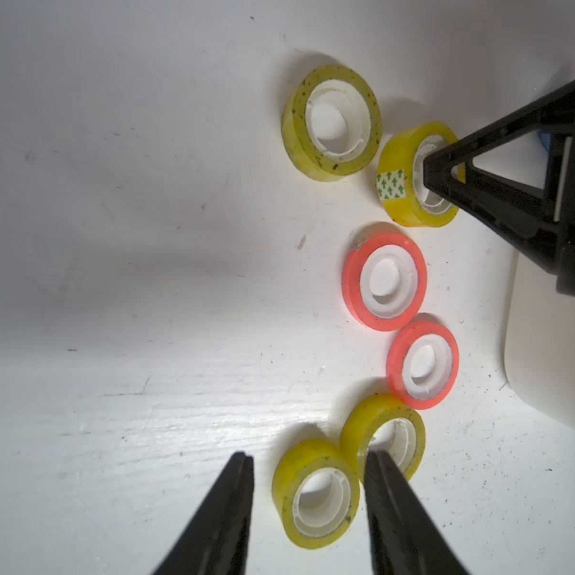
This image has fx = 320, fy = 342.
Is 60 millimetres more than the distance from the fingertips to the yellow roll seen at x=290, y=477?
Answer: No.
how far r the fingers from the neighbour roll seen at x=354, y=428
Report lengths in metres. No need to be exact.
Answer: Approximately 0.09 metres.
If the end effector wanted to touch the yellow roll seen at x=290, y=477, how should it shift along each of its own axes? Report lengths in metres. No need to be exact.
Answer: Left: 0.01 metres, down: 0.07 metres, forward: 0.04 metres.
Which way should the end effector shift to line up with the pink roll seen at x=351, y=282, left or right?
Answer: Right.
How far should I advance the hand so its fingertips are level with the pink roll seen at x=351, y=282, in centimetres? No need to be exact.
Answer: Approximately 9 centimetres.
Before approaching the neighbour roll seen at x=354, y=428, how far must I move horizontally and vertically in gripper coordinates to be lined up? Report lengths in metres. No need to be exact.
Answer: Right: 0.02 metres, down: 0.06 metres.
